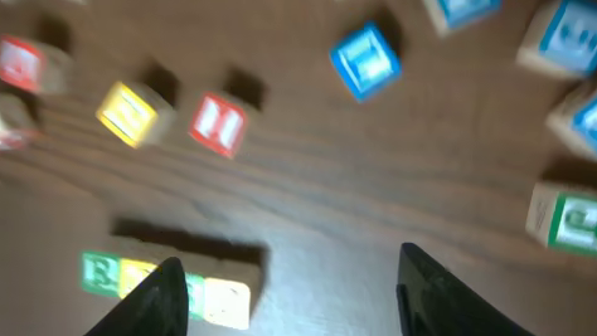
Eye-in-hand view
Input: Compute the norm of the vector from the similar blue cube at pixel column 363, row 56 to the wooden cube at pixel column 573, row 218. [m]
Output: They're about 0.143 m apart.
